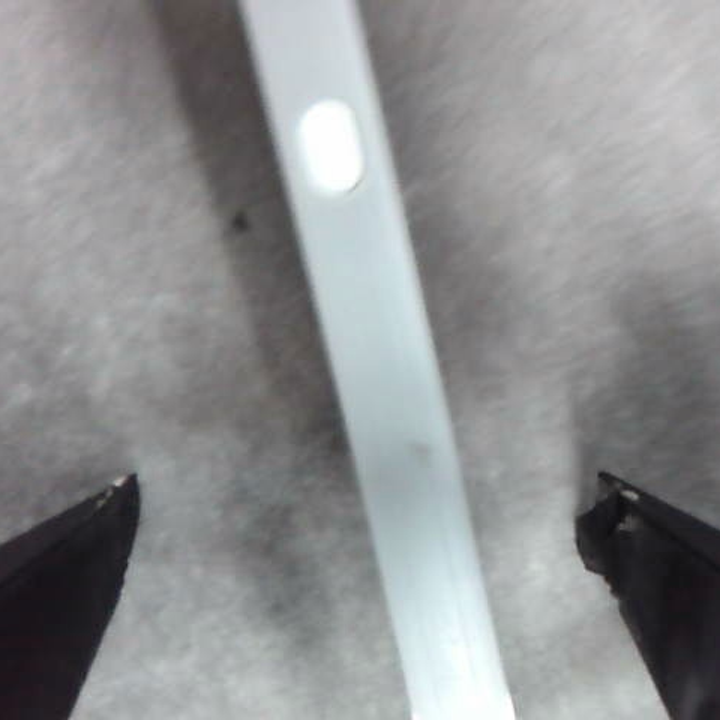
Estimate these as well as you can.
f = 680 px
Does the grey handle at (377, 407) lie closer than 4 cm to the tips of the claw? Yes
